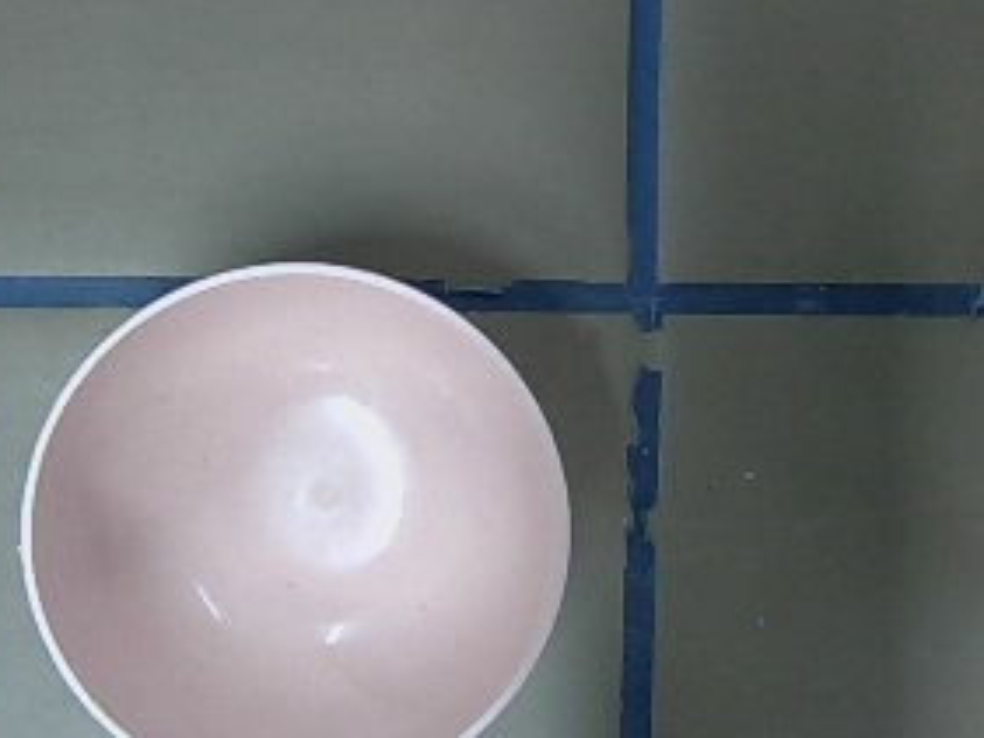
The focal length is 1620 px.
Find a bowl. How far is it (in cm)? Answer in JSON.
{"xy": [295, 522], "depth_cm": 50.2}
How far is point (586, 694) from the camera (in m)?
0.514
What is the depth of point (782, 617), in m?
0.513
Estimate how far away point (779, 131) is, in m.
0.501
